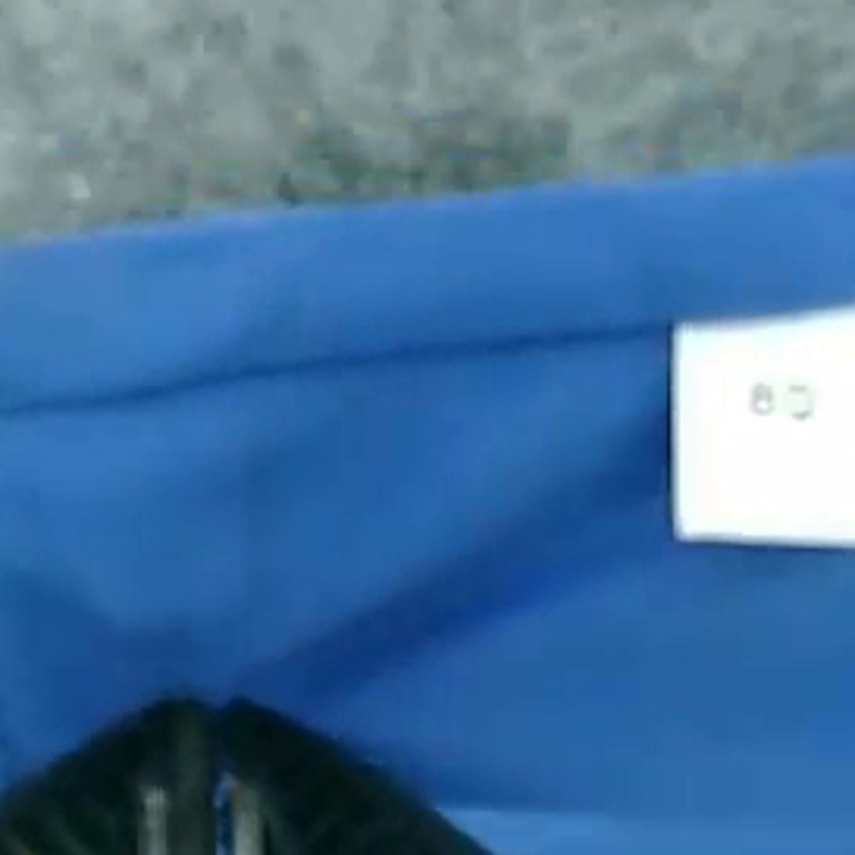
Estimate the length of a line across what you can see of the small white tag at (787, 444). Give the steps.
Physical size ≈ 1.7 cm
Edges: (787, 317), (787, 543)
Size in pixels = 543 - 317 = 226 px
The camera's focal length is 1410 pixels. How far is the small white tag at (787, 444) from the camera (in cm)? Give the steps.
Distance from the camera = focal length * physical size / size in pixels = 1410 * 1.7 / 226 = 10.6 cm
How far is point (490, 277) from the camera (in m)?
0.10
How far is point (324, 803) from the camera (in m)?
0.11
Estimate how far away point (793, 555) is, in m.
0.11
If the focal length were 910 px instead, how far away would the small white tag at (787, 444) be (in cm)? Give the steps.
Distance from the camera = focal length * physical size / size in pixels = 910 * 1.7 / 226 = 6.8 cm
